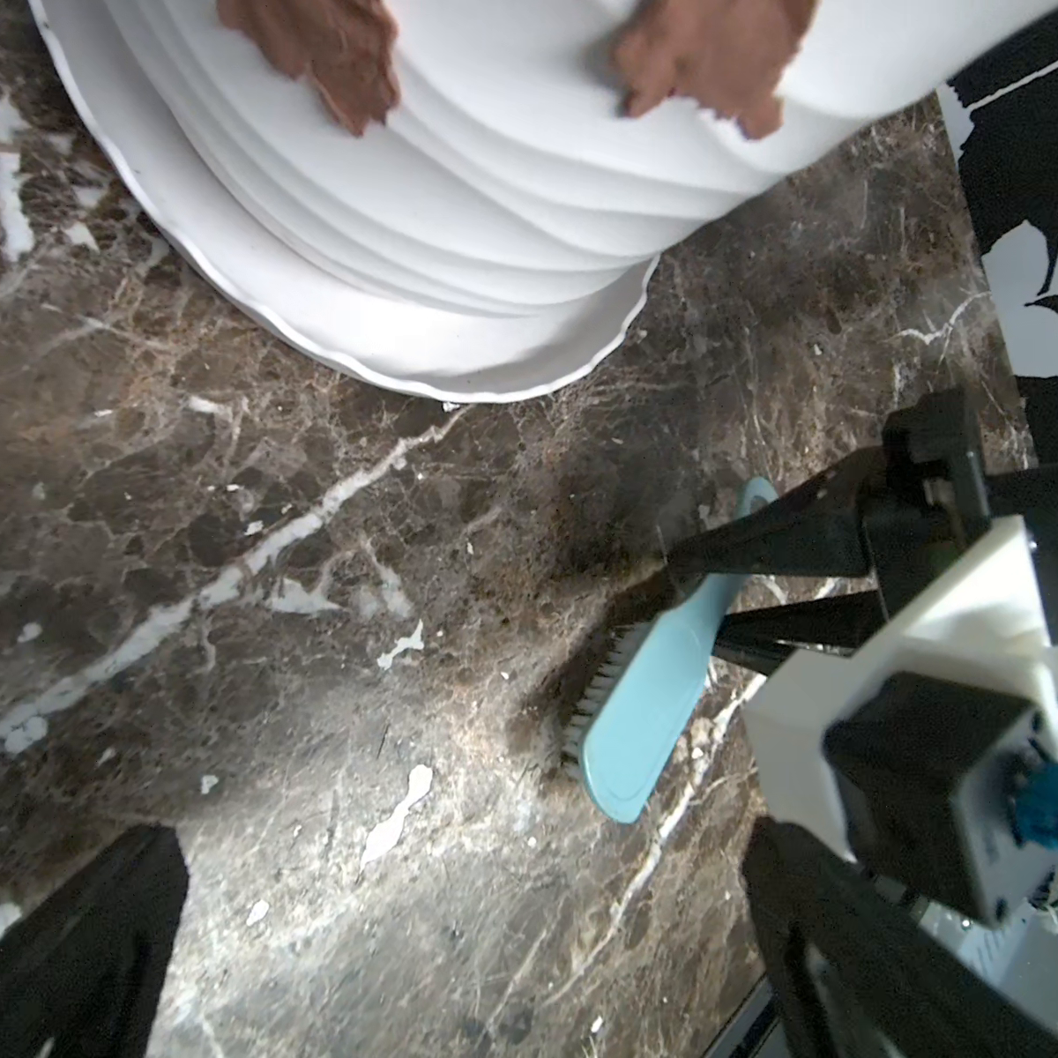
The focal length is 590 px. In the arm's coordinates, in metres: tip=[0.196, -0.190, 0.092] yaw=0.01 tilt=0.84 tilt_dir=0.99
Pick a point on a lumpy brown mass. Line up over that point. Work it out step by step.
Lumpy brown mass: at (703, 49)
Where the gripper would land: (313, 767)
Gap right in the image ≈ 0.015 m
Gap up in the image ≈ 0.112 m
Image right, in the arm's axes = (cos(yaw), sin(yaw)) = (cos(0.01), sin(0.01)) = (1.000, 0.010)
Image up, in the arm's axes = (-sin(yaw), cos(yaw)) = (-0.010, 1.000)
Move = gap right × image right + gap up × image up = 0.015 × (1.000, 0.010) + 0.112 × (-0.010, 1.000) = (0.014, 0.112) m
Target = tip + move = (0.196, -0.190) + (0.014, 0.112) = (0.210, -0.078) m
Distance to move = √(0.014² + 0.112²) = 0.113 m
Lined up before the move (within 0.02 m)? 0.113 ≥ 0.02, so no
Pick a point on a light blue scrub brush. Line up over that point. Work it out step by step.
Light blue scrub brush: at (632, 714)
Where the gripper would land: (313, 767)
Gap right in the image ≈ 0.099 m
Gap up in the image ≈ 0.009 m
Image right, in the arm's axes = (cos(yaw), sin(yaw)) = (cos(0.01), sin(0.01)) = (1.000, 0.010)
Image up, in the arm's axes = (-sin(yaw), cos(yaw)) = (-0.010, 1.000)
Move = gap right × image right + gap up × image up = 0.099 × (1.000, 0.010) + 0.009 × (-0.010, 1.000) = (0.099, 0.010) m
Target = tip + move = (0.196, -0.190) + (0.099, 0.010) = (0.295, -0.180) m
Distance to move = √(0.099² + 0.010²) = 0.100 m
Lined up before the move (within 0.02 m)? 0.100 ≥ 0.02, so no
